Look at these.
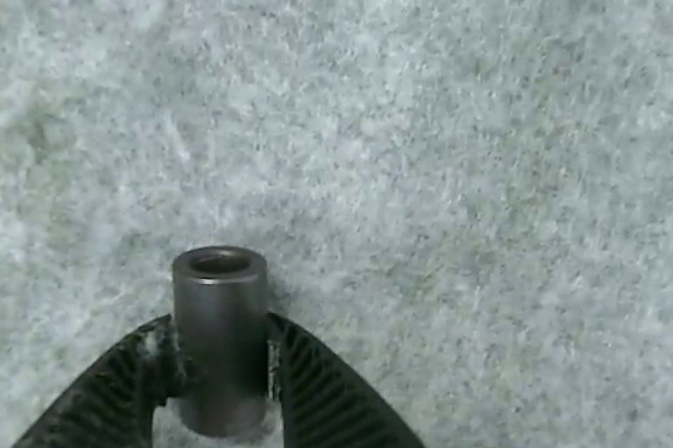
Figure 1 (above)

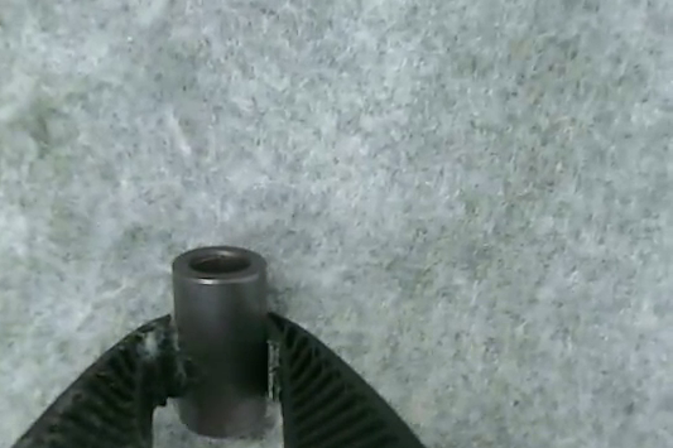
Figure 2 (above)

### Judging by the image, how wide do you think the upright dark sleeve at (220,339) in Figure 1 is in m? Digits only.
0.017

